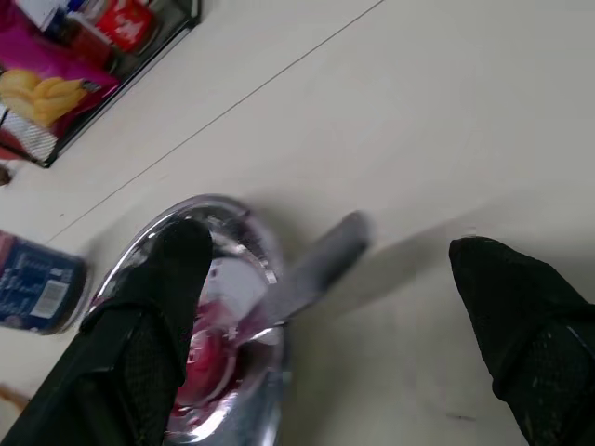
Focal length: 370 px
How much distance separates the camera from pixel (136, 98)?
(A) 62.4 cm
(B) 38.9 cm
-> (B)
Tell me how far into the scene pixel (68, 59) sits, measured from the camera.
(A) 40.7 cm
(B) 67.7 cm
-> (A)
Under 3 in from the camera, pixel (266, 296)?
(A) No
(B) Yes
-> (A)
